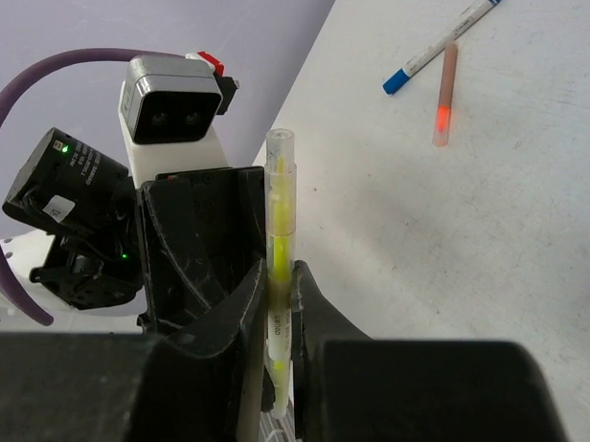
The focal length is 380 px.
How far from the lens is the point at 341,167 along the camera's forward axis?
50.2 centimetres

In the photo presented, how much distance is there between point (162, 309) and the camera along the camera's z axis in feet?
0.672

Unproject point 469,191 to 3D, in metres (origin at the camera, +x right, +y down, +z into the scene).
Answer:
(0.154, -0.026, 0.328)

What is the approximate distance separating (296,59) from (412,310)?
57.4 cm

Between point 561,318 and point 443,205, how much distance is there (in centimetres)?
13.7

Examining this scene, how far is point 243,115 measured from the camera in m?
0.748

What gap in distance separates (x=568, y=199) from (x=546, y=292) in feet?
0.222

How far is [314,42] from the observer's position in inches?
29.01

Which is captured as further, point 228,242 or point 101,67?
point 101,67

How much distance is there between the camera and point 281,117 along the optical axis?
72.0cm

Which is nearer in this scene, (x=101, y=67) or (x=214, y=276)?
(x=214, y=276)

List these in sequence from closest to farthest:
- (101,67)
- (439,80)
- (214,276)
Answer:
(214,276)
(439,80)
(101,67)

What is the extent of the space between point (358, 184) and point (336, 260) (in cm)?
9.7

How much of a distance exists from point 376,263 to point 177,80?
0.277 m

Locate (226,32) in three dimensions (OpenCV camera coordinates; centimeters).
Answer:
(-12.3, -33.8, 67.5)

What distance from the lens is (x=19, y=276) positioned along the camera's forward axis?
30.1 centimetres

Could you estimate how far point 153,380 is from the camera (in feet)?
0.129

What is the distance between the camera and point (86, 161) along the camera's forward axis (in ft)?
0.806

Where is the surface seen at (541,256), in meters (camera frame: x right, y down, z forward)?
(0.175, 0.025, 0.261)

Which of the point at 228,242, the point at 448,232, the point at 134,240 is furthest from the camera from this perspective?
the point at 448,232

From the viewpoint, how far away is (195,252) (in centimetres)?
19.0

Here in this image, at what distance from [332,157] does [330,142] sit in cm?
3.0
